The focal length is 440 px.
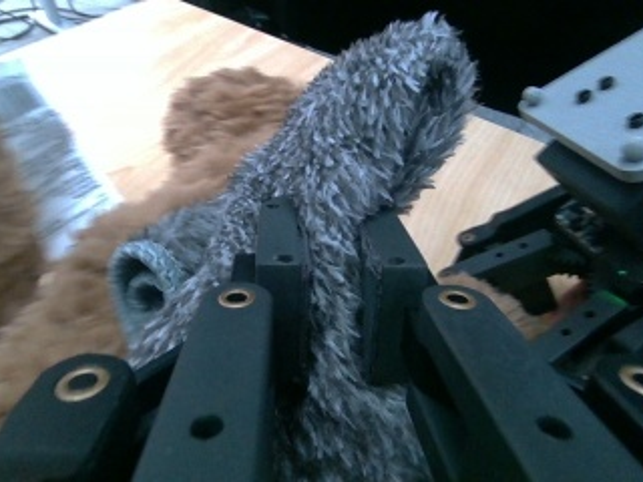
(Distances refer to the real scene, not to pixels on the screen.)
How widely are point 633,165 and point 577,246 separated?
6.2 cm

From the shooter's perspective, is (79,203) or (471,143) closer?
(79,203)

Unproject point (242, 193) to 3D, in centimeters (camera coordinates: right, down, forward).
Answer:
(-2.2, -1.3, 11.8)

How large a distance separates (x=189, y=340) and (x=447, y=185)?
27.8 cm

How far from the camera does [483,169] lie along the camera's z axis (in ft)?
1.083

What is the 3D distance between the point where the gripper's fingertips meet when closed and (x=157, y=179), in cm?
22.3

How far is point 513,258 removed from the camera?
186 mm

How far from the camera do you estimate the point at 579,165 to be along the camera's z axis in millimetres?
130

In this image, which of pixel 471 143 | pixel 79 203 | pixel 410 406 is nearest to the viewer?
pixel 410 406

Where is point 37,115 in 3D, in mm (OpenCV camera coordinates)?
(-230, -102, 337)

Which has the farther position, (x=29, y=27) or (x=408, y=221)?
(x=29, y=27)

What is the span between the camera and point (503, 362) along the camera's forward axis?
6.3cm

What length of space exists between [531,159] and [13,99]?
422 mm

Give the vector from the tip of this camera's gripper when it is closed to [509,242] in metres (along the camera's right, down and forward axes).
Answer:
(0.085, 0.005, 0.090)

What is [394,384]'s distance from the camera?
8.7 cm

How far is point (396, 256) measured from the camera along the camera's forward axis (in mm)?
85

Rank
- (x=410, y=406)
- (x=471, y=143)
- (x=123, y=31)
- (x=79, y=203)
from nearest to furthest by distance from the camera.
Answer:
1. (x=410, y=406)
2. (x=79, y=203)
3. (x=471, y=143)
4. (x=123, y=31)

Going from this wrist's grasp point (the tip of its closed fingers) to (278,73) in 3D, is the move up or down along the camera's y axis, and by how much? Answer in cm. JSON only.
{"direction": "up", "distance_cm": 15.0}

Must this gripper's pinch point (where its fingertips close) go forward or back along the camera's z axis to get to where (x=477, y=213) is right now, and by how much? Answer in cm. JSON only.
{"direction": "forward", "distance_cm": 19.1}

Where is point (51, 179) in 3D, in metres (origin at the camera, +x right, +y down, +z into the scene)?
(-0.187, -0.042, 0.290)

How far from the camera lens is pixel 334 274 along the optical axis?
92 mm

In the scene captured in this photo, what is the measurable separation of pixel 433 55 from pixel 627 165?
0.186 feet

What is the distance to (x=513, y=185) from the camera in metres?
0.320

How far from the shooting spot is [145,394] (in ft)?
0.223

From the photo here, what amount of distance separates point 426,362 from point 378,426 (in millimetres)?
18

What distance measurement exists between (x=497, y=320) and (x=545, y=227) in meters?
0.141

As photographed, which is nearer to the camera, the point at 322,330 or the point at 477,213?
the point at 322,330
